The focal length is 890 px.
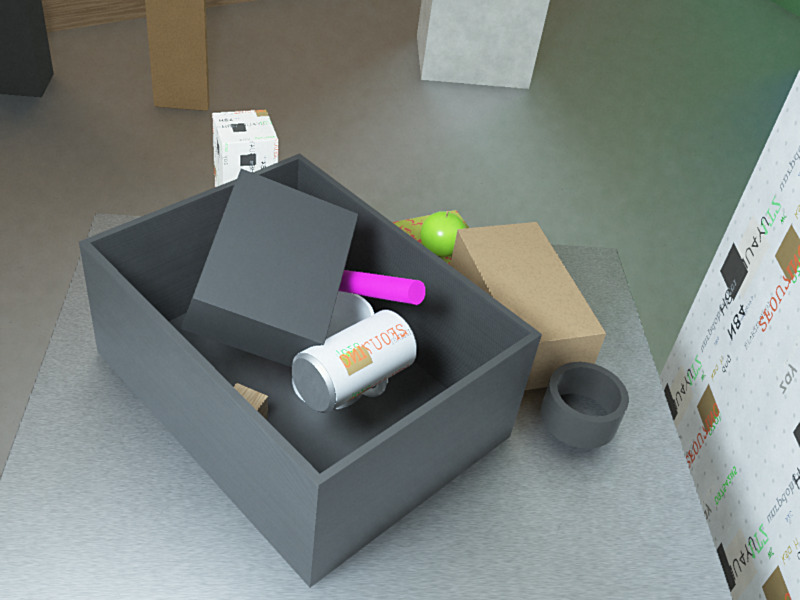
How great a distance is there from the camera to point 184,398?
907 millimetres

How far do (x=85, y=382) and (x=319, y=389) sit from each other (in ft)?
1.059

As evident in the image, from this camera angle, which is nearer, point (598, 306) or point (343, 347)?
point (343, 347)

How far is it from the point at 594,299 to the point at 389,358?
437 mm

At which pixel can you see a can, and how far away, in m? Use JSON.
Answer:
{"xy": [354, 361], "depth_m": 0.879}

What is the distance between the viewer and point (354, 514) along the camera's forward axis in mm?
843

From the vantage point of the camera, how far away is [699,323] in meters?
1.398

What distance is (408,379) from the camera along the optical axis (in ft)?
3.545

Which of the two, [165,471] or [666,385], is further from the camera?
[666,385]

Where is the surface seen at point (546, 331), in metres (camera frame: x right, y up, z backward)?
(0.173, -0.037, -1.049)

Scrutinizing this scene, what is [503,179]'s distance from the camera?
9.155ft

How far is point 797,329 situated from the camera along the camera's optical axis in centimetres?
111.6

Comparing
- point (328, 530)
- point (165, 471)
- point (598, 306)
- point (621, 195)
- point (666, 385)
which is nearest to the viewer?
point (328, 530)

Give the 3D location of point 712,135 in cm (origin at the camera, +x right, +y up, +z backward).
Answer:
(110.4, 58.1, -314.0)

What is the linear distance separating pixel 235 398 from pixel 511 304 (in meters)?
0.398

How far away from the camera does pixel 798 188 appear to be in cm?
113.3

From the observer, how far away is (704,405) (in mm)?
1363

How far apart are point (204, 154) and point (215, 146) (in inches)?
64.94
